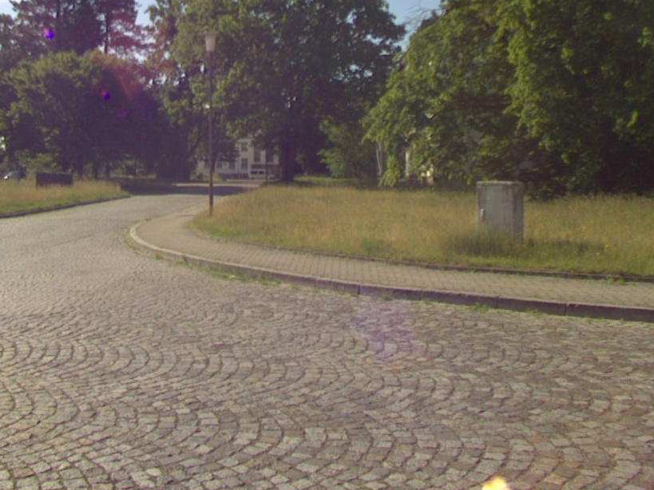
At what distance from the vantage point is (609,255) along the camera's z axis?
1199 cm

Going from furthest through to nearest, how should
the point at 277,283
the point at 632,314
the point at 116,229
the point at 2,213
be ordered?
the point at 2,213
the point at 116,229
the point at 277,283
the point at 632,314

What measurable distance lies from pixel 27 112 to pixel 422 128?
130ft

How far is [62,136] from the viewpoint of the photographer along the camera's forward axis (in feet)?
194

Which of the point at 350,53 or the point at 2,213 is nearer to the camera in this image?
the point at 2,213

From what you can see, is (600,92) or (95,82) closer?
(600,92)

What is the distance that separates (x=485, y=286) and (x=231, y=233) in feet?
25.0

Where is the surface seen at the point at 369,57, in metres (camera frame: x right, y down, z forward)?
(2.75, -12.17, 54.12)

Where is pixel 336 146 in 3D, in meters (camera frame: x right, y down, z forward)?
(0.69, -7.67, 64.73)

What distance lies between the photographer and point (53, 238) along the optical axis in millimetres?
20041

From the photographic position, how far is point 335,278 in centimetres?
1215

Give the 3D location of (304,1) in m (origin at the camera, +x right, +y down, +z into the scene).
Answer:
(-1.59, -17.18, 57.68)

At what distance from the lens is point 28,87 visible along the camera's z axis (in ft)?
196

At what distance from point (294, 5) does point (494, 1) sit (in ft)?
103

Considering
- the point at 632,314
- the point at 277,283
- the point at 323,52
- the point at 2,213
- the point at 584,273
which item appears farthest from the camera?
the point at 323,52

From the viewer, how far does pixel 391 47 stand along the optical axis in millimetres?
59384

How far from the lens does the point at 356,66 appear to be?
6039 centimetres

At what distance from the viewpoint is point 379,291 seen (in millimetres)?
11002

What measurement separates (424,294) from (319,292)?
5.63ft

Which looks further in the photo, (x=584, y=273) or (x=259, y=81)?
(x=259, y=81)

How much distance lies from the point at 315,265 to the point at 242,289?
2.01m

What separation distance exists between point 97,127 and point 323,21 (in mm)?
21234

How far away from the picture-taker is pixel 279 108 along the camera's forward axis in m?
56.0
